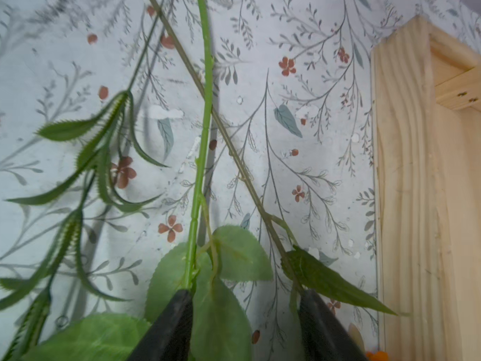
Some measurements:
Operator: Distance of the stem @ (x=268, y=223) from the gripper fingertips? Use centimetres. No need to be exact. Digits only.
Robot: 9
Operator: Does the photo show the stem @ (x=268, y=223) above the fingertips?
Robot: yes
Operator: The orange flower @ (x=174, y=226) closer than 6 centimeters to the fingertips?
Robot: no
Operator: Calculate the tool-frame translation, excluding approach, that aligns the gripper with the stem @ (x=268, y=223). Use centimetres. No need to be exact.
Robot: right 2 / down 3
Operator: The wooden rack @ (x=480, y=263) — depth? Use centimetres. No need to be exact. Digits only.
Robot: 27
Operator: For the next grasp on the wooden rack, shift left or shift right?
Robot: right
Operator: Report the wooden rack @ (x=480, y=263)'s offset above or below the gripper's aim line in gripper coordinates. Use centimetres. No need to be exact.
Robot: down 12
